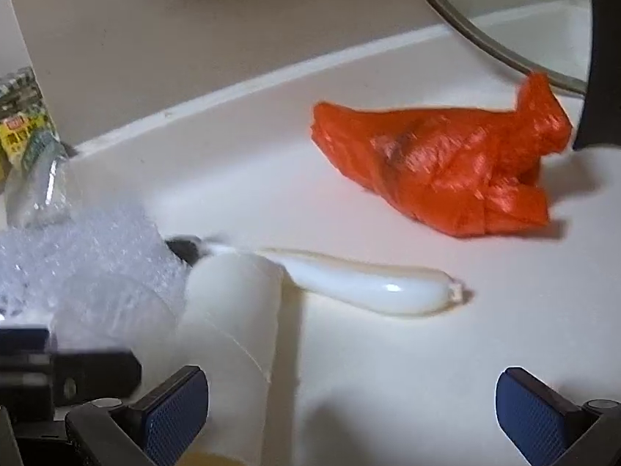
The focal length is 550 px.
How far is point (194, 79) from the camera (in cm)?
35.6
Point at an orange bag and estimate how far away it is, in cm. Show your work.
Pixel: (460, 171)
Endpoints: (438, 108), (455, 235)
Span in pixels = sqrt((455 - 438)**2 + (235 - 108)**2) = 128 px
Real span ~ 6.6 cm
Distance = focal length * real span / span in pixels = 550 * 6.6 / 128 = 28.4 cm
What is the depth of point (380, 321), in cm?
24.5
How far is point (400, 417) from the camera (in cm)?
20.1
